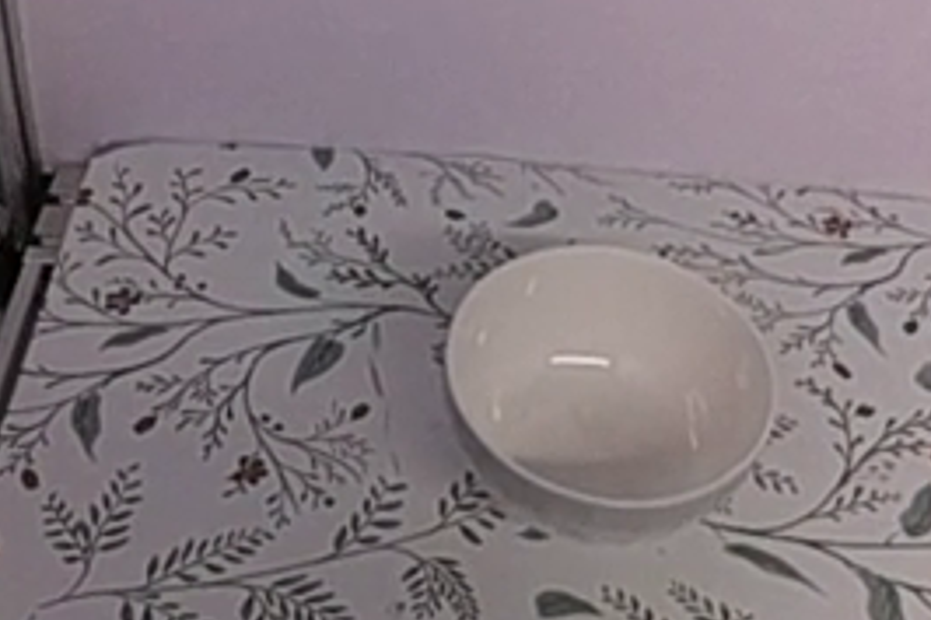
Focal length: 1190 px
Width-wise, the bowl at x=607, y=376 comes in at 4.5 inches.
